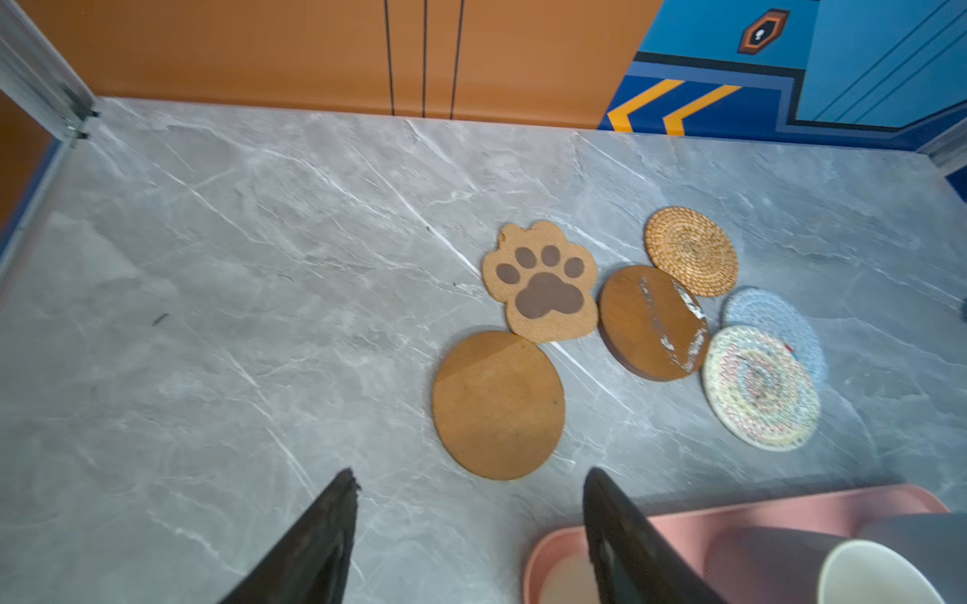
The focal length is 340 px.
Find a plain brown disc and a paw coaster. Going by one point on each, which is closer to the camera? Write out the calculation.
Plain brown disc: at (498, 391), depth ≈ 27.7 cm
Paw coaster: at (539, 271), depth ≈ 33.3 cm
Comparison: 27.7 < 33.3
Closer: plain brown disc
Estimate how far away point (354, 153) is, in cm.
36.7
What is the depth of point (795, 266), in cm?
39.4
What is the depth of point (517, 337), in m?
0.298
